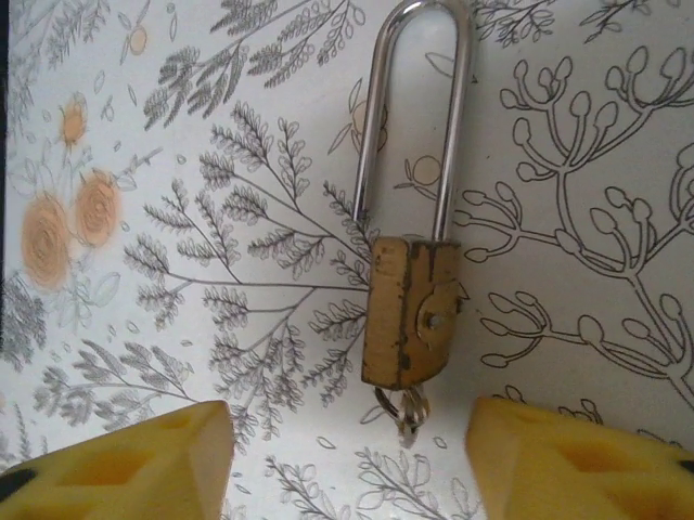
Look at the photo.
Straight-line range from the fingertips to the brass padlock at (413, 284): 4 cm.
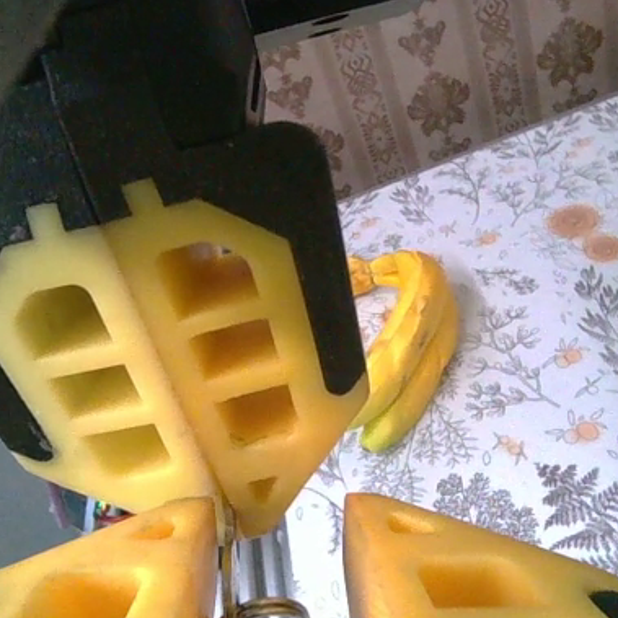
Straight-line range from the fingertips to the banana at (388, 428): 33 cm.
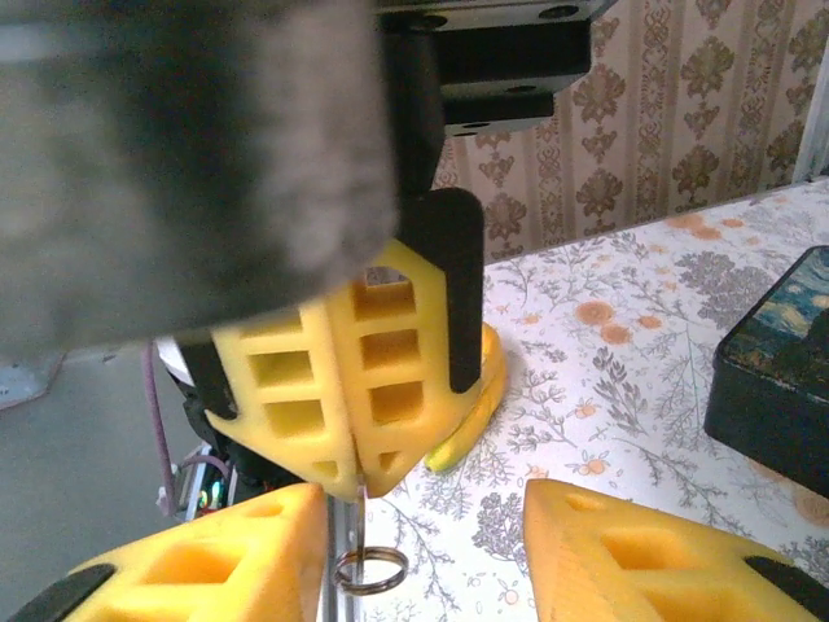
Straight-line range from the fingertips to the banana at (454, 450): 33 cm.
